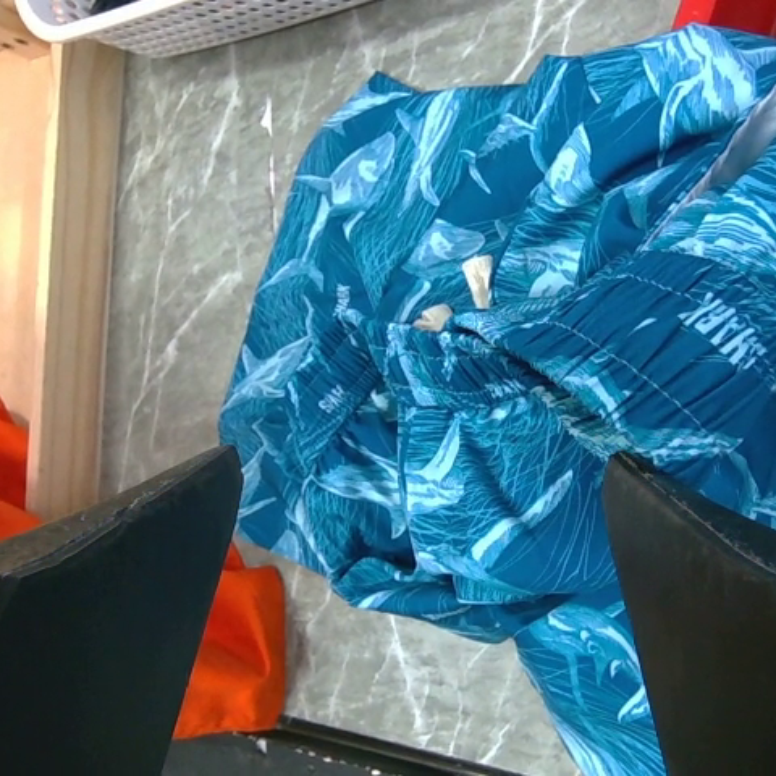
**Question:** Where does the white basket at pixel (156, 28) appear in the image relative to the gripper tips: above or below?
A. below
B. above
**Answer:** B. above

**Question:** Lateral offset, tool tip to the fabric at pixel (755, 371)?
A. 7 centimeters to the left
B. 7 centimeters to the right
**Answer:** B. 7 centimeters to the right

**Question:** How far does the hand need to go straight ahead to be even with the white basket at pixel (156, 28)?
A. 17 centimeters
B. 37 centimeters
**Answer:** B. 37 centimeters

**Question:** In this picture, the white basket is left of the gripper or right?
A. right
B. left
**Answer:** B. left

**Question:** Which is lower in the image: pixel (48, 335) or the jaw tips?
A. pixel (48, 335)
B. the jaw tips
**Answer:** B. the jaw tips

